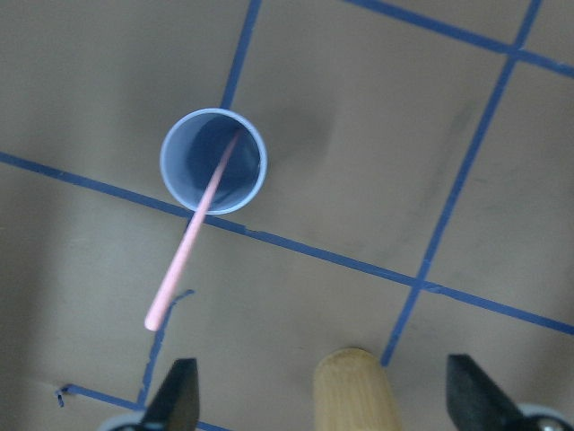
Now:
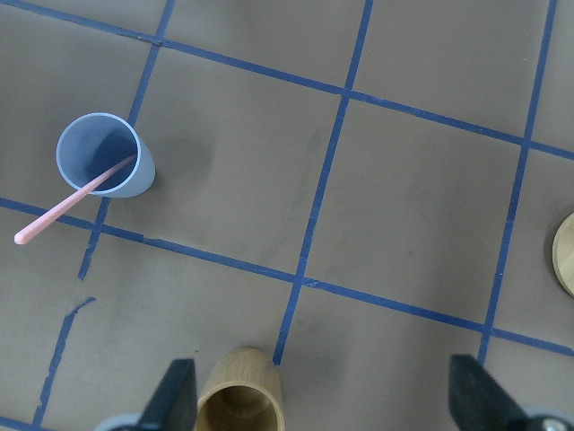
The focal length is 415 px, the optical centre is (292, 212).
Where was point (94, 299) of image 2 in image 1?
[193, 292]
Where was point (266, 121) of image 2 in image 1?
[402, 90]
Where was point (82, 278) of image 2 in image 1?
hidden
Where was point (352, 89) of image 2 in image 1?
[523, 47]
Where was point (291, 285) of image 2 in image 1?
[409, 288]
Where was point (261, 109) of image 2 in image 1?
[396, 74]
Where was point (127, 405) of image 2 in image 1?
[230, 392]
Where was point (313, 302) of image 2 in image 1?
[431, 307]
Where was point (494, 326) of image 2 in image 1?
out of view
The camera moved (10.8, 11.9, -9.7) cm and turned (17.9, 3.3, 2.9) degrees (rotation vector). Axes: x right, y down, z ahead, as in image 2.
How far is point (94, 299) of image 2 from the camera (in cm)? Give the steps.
In image 1: (193, 292)
Lens distortion: small
Corrected for the turn = (193, 292) rotated by (-17.9, -3.3, -2.9) degrees = (162, 450)
Parallax in y = 450 − 299 = 151 px
Pixels from centre = 450 − 212 = 238 px
Depth = (focal length × move down − pixels from centre × move ahead) / parallax = (415 × 11.9 − 238 × (-9.7)) / 151 = (4938.5 − (-2308.6)) / 151 = 7247.1 / 151 = 48.0 cm
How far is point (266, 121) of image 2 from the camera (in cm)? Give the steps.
In image 1: (402, 90)
Lens distortion: small
Corrected for the turn = (402, 90) rotated by (-17.9, -3.3, -2.9) degrees = (370, 219)
Parallax in x = 370 − 266 = 104 px
Pixels from centre = 370 − 292 = 78 px
Depth = (focal length × move right − pixels from centre × move ahead) / parallax = (415 × 10.8 − 78 × (-9.7)) / 104 = (4482 − (-756.6)) / 104 = 5238.6 / 104 = 50.4 cm
